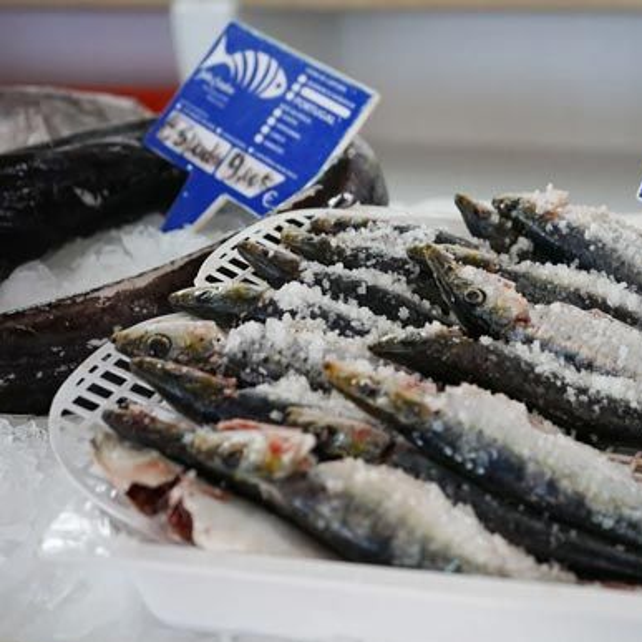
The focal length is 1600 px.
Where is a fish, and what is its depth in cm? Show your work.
Location: (354, 506)
Opposite edges: (105, 420), (573, 579)
Apparent size = sqrt((573 - 105)^2 + (579 - 420)^2) = 494 px
Actual size: about 17.6 cm
Distance from the camera = focal length * actual size / apparent size = 1600 * 17.6 / 494 = 57.0 cm
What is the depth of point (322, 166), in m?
0.857
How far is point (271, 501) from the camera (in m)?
0.574
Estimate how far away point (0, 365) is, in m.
0.725
